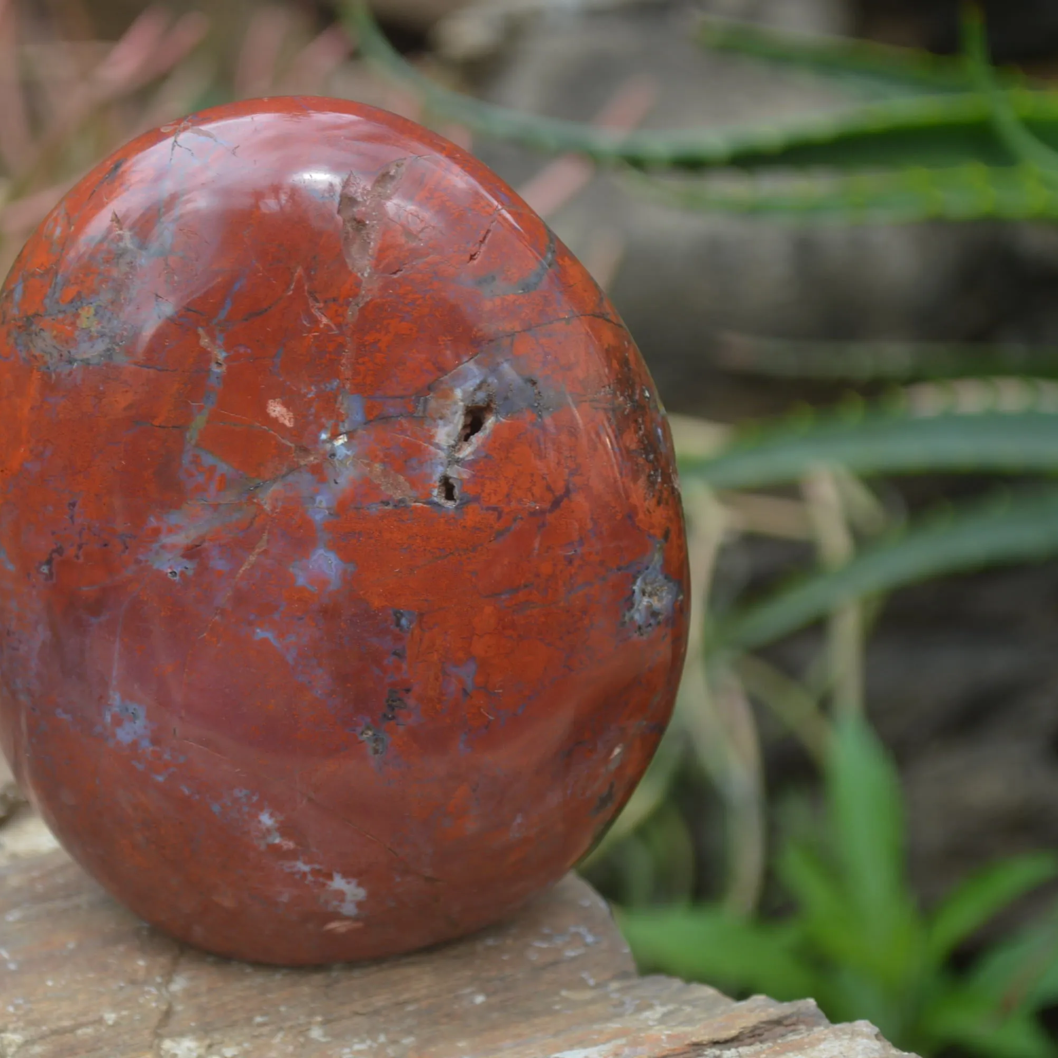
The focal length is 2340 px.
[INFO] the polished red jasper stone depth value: 34.2 centimeters
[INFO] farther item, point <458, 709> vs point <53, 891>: point <53, 891>
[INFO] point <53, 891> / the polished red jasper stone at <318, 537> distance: 9.7 centimeters
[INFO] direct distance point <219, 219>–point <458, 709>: 8.1 centimeters
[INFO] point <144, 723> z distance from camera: 35.1 centimeters
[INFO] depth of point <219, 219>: 34.8 centimeters
